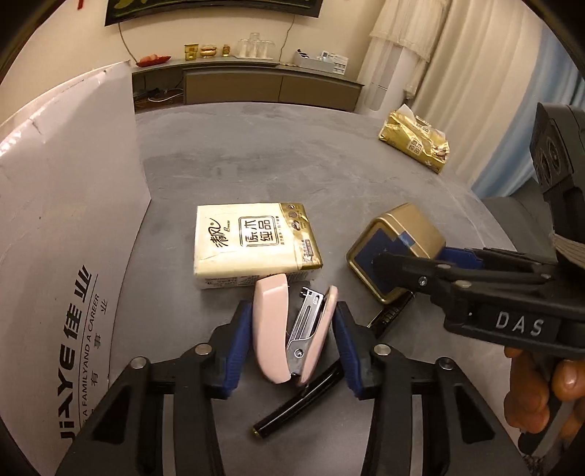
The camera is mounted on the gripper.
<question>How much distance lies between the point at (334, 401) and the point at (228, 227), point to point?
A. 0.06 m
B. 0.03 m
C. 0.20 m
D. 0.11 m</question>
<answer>D.</answer>
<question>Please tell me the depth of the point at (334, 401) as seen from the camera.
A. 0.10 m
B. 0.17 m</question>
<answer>A.</answer>
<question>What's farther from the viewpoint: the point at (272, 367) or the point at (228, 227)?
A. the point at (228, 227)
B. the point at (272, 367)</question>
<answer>A.</answer>
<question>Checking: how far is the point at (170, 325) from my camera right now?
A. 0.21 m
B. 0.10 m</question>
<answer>B.</answer>
